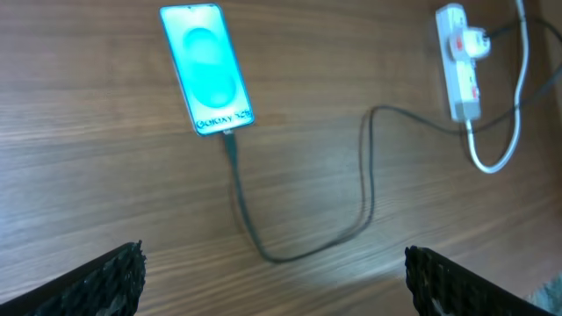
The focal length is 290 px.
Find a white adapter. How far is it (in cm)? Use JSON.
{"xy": [463, 40], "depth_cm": 46.5}
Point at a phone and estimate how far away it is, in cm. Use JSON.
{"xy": [205, 62], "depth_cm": 31.8}
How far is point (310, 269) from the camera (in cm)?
36.2
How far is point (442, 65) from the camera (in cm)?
51.2
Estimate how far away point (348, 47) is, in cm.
41.9
